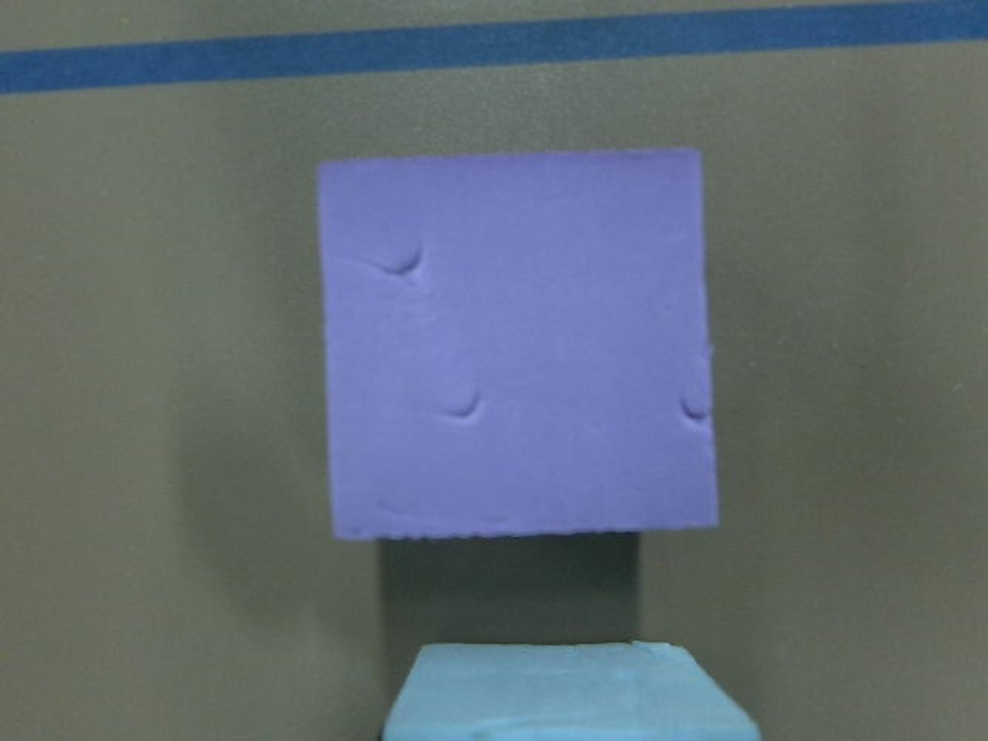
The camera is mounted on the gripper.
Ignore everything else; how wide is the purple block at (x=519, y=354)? 6.0 centimetres
